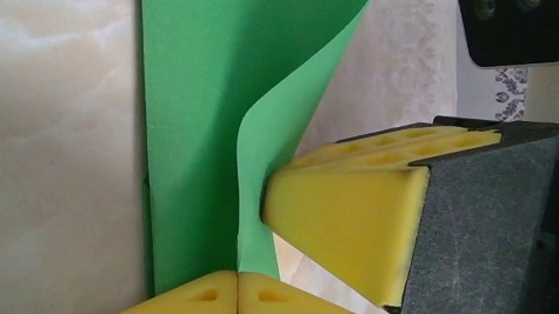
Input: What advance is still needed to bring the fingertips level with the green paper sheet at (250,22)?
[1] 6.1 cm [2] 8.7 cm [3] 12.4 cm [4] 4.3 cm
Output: 4
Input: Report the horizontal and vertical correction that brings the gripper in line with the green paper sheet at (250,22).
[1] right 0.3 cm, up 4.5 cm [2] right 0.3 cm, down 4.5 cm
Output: 1
